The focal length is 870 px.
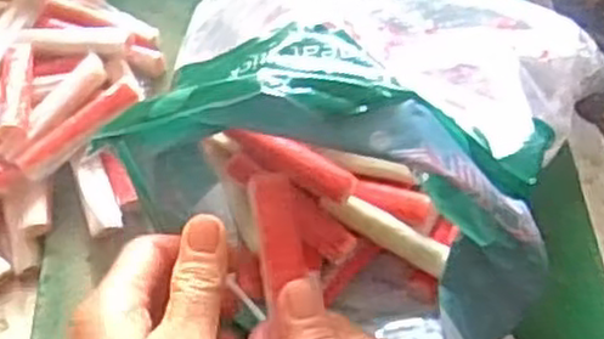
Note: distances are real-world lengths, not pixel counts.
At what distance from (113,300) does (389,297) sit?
17.4 cm

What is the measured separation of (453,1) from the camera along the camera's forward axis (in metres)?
0.552

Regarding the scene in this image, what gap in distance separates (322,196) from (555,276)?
13.3 centimetres

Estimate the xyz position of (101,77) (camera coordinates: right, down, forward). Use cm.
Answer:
(-13.0, -6.0, 55.3)

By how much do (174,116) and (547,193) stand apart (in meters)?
0.222

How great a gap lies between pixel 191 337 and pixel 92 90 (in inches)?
9.88

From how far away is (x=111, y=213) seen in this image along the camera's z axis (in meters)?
0.512

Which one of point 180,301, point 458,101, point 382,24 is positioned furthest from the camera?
point 382,24

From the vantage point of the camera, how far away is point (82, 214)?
51.1 centimetres

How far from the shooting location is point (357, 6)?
540mm

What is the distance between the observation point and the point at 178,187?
45.2 centimetres

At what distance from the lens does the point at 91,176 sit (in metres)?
0.523

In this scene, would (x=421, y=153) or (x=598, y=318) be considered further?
(x=598, y=318)

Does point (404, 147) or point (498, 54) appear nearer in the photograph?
point (404, 147)

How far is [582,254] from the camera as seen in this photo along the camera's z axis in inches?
19.99

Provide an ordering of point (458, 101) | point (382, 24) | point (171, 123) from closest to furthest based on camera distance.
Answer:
point (171, 123) → point (458, 101) → point (382, 24)

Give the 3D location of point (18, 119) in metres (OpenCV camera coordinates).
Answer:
(-0.173, -0.030, 0.518)

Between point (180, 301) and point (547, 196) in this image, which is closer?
point (180, 301)

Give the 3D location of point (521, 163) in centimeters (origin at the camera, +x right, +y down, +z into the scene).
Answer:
(10.7, -0.3, 43.6)

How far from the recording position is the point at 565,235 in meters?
0.502

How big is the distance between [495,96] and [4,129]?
285 mm

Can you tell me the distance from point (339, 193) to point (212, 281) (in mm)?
127

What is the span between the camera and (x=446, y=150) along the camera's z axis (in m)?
0.382
